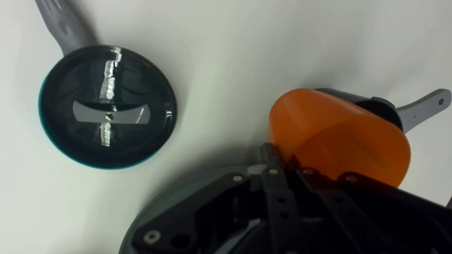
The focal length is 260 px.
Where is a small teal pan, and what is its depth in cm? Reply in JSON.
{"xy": [108, 108], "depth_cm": 23.8}
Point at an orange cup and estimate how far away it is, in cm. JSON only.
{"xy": [327, 120], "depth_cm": 15.2}
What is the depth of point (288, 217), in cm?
8.9
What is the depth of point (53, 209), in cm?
28.2
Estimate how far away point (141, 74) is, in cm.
23.4
